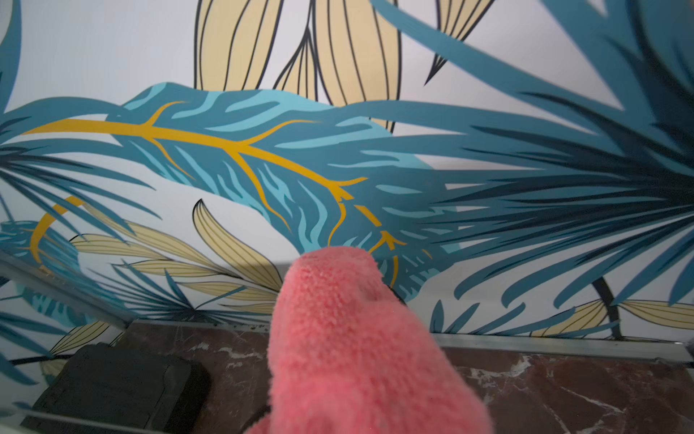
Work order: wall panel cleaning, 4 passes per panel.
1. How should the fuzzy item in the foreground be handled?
Grip it gently but securely, since it looks soft and could bunch up or slip.
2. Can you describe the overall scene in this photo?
A fluffy pink item rises from the bottom of the view in front of a wall printed with large teal, yellow and cream leaves on white. Below the wall is a reddish-brown marbled surface, with a dark, blocky object at the lower left.
3. whether pixel 58,52 is farther from the viewer than the fluffy pink cloth near 357,357
Yes.
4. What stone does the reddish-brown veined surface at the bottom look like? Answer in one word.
Marble
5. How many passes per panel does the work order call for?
4 passes
